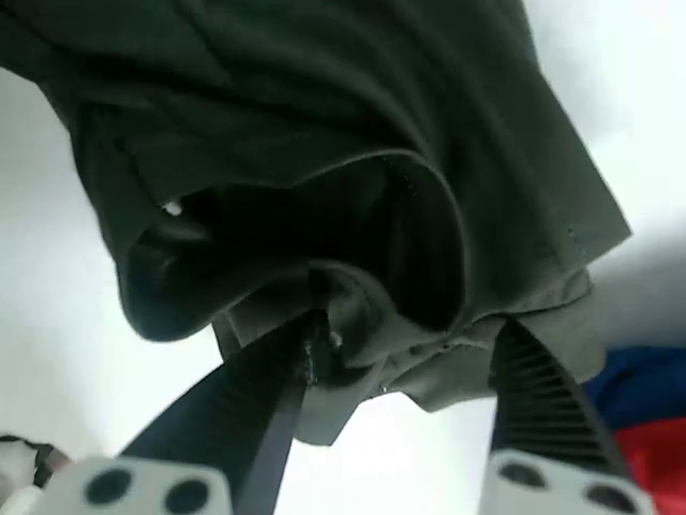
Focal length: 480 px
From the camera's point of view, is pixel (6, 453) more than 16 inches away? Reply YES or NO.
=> NO.
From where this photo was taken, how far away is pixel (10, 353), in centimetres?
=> 19.3
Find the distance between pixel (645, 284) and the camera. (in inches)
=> 5.8
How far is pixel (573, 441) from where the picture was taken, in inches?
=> 3.3
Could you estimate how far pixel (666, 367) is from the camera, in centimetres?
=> 14.9
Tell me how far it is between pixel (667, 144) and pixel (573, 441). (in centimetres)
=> 8.9
